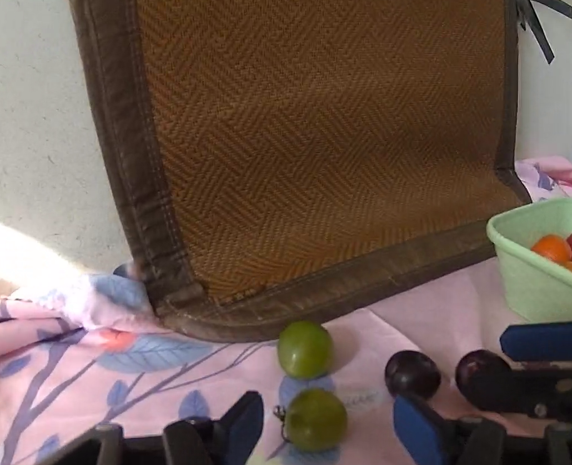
the green plum @ [316, 418] depth estimate = 154 mm.
pixel [498, 66] distance from viewpoint = 347 mm.
pixel [50, 354] distance to camera = 226 mm.
pixel [415, 306] z-depth = 254 mm.
pixel [377, 56] z-depth = 295 mm.
